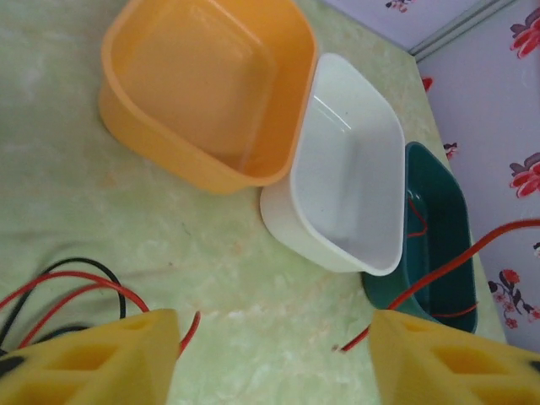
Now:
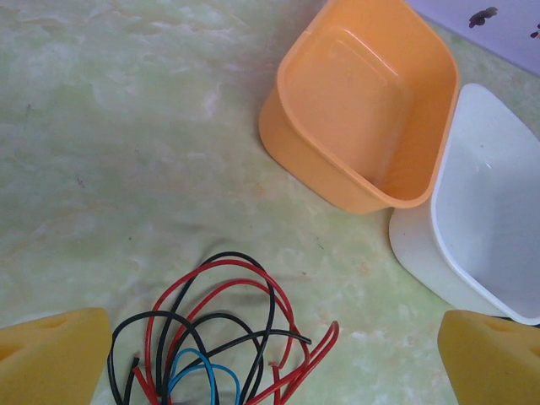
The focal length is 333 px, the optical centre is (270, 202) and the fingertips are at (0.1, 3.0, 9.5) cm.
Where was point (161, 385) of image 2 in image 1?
out of view
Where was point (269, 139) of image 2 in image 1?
[113, 124]
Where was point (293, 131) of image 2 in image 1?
[131, 116]
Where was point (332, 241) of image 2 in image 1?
[201, 225]
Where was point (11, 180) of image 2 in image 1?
out of view
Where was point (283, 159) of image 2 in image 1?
[134, 145]
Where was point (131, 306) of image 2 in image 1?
out of view
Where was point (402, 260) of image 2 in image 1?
[274, 233]
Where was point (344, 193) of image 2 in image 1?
[203, 176]
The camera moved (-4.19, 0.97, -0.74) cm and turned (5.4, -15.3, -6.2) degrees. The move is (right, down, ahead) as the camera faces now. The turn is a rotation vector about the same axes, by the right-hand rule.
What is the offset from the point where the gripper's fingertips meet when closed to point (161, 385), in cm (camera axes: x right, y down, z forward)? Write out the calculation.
Same point in image 1: out of view, so can't triangulate
Estimated depth ≈ 20.0 cm
Right of the camera = (x - centre x) * depth / focal length = (161 - 270) * 20.0 / 333 = -6.5 cm
Down from the camera = (y - centre y) * depth / focal length = (385 - 202) * 20.0 / 333 = 11.0 cm
From the fingertips = (right, down, depth) - fingertips = (-6.5, 11.0, 20.0) - (0.1, 3.0, 9.5) = (-6.6, 8.0, 10.5) cm
Would closing now pinch that exact spot? no
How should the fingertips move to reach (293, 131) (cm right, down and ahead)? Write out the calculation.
Same point in image 1: (131, 116)
Lens distortion: small
Without the rotation = (131, 116) rotated by (-5.4, 15.3, 6.2) degrees = (236, 145)
Disparity in x = 236 - 293 = -57 px
Pixels from centre = 236 - 270 = -34 px
Depth = (focal length * move right - pixels from centre * move ahead) / disparity = (333 * (-4.19) - (-34) * (-0.74)) / (-57) = (-1395.27 - 25.16) / (-57) = -1420.43 / (-57) = 24.9 cm
Right of the camera = (x - centre x) * depth / focal length = (293 - 270) * 24.9 / 333 = 1.7 cm
Down from the camera = (y - centre y) * depth / focal length = (131 - 202) * 24.9 / 333 = -5.3 cm
From the fingertips = (right, down, depth) - fingertips = (1.7, -5.3, 24.9) - (0.1, 3.0, 9.5) = (1.6, -8.3, 15.4) cm
Would closing now pinch that exact spot? no
